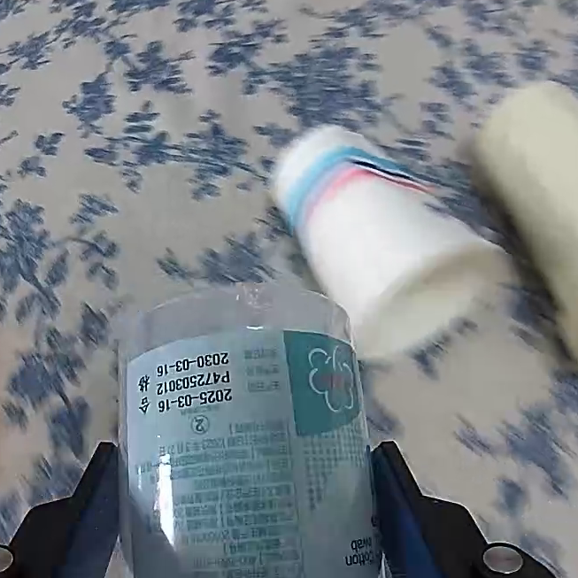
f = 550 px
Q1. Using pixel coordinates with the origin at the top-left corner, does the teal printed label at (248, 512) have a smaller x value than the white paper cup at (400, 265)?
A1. yes

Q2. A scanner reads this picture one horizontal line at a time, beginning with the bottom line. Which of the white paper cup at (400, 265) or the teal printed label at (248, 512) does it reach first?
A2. the teal printed label

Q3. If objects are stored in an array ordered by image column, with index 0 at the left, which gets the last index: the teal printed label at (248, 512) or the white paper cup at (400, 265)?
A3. the white paper cup

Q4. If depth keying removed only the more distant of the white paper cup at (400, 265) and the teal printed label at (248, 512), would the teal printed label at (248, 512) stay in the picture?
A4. yes

